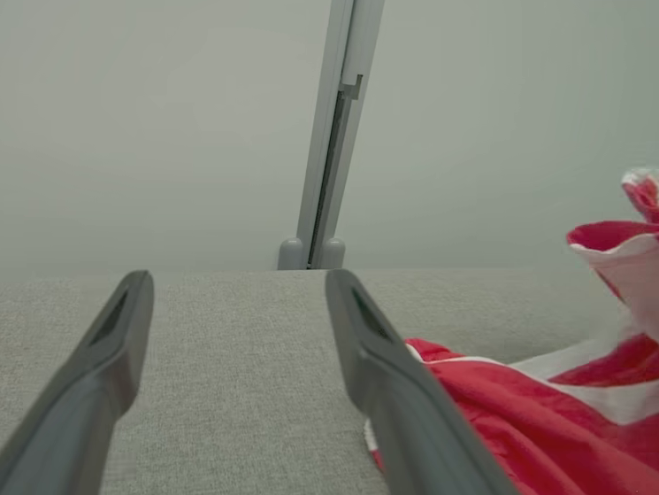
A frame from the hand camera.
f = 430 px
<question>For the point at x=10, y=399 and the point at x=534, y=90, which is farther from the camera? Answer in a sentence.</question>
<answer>Between the point at x=10, y=399 and the point at x=534, y=90, the greater distance from the camera belongs to the point at x=534, y=90.</answer>
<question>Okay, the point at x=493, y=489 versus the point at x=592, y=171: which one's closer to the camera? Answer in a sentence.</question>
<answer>Looking at the point at x=493, y=489 and the point at x=592, y=171, the camera sits closer to the point at x=493, y=489.</answer>
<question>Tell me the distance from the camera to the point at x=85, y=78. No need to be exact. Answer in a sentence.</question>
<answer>From where the picture was taken, the point at x=85, y=78 is about 52 centimeters away.</answer>
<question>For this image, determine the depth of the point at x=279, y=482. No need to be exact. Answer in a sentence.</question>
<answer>Measured from the camera, the point at x=279, y=482 is 20 centimeters away.</answer>
